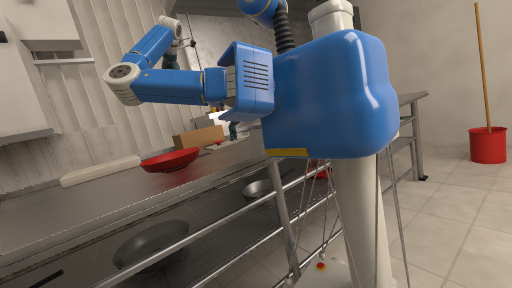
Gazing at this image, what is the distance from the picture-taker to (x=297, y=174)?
69.92 inches

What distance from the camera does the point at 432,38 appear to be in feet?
8.758

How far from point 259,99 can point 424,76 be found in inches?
133.78

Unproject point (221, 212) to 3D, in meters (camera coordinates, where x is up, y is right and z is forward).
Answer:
(-0.465, -0.234, 1.396)

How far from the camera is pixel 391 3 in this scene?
2.909 m

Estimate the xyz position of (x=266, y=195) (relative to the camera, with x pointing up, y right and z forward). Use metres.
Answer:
(-0.251, 0.051, 1.003)

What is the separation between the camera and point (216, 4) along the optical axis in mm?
2377

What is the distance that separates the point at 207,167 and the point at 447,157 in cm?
303.7

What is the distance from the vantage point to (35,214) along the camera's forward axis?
2.434 ft

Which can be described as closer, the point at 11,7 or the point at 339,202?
the point at 339,202

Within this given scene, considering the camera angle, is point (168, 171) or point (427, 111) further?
point (427, 111)

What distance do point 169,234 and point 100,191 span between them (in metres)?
0.484

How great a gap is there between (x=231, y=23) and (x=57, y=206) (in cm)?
276.6

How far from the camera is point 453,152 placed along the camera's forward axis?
2.615 meters

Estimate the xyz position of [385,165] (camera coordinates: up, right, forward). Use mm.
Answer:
(-282, 1698, 2693)

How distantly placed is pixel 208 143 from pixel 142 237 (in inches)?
28.93

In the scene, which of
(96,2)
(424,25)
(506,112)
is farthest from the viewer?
(424,25)

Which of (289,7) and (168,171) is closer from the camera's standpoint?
(168,171)

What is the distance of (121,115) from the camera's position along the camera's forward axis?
2.154m

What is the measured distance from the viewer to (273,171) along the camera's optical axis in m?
1.011

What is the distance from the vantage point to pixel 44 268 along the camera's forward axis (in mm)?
1202

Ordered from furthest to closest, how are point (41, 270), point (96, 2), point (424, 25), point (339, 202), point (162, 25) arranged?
point (424, 25) → point (96, 2) → point (41, 270) → point (162, 25) → point (339, 202)

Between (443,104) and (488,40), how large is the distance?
2.570 feet
